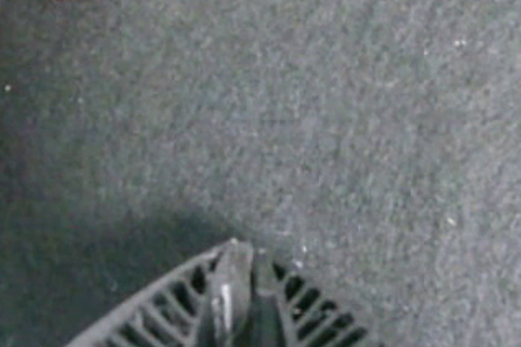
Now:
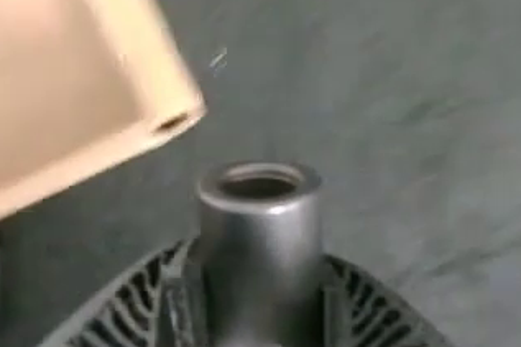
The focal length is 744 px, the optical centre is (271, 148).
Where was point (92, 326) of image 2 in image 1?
on the gripper
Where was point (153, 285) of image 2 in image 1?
on the gripper
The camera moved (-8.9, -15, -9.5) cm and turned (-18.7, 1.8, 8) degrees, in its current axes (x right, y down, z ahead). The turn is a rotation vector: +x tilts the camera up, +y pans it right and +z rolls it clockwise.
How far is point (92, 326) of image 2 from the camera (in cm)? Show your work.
Same point in image 1: it moves with the camera, so can't triangulate
Estimated depth ≈ 10.7 cm
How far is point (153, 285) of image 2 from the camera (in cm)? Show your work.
Same point in image 1: it moves with the camera, so can't triangulate
Estimated depth ≈ 12.1 cm
